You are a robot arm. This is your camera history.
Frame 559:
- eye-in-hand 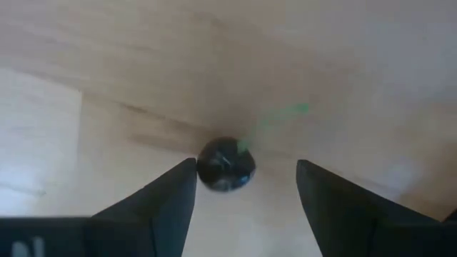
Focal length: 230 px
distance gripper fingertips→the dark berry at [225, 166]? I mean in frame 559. 0.7 in
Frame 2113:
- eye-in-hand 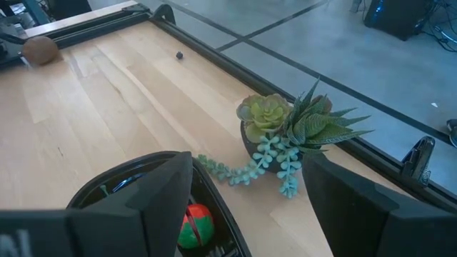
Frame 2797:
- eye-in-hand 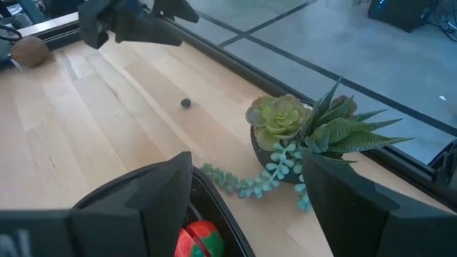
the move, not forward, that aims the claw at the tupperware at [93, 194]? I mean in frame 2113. 6.2 in to the left, 4.0 in down
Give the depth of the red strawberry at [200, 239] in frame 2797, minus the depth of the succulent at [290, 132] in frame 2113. -1.7 in
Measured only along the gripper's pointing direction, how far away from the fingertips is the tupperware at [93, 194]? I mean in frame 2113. 4.5 in
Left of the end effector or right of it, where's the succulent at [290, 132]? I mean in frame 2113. Right
